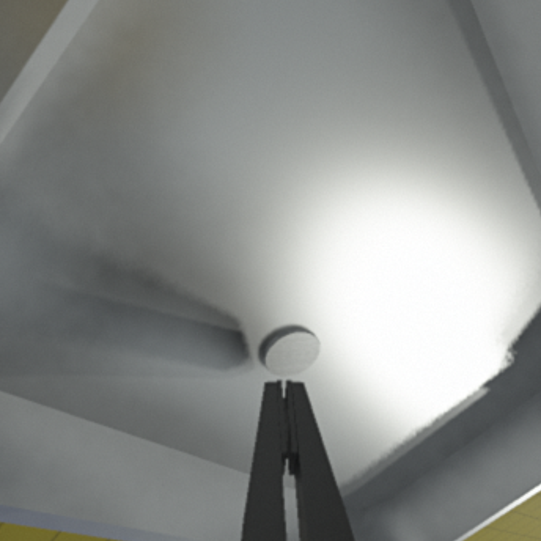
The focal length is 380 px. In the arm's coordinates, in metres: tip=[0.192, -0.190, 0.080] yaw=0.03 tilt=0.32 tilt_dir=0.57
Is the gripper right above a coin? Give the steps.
Coin: at (291, 353)
Where the gripper would land: (273, 372)
Error right in the image ≈ 0.006 m
Error up in the image ≈ 0.007 m
Image right, in the arm's axes = (cos(yaw), sin(yaw)) = (cos(0.03), sin(0.03)) = (1.000, 0.030)
Image up, in the arm's axes = (-sin(yaw), cos(yaw)) = (-0.030, 1.000)
Move = error right × image right + error up × image up = 0.006 × (1.000, 0.030) + 0.007 × (-0.030, 1.000) = (0.006, 0.007) m
Target = tip + move = (0.192, -0.190) + (0.006, 0.007) = (0.198, -0.183) m
Length of the move = √(0.006² + 0.007²) = 0.009 m
Lined up (within 0.02 m)? 0.009 < 0.02, so yes
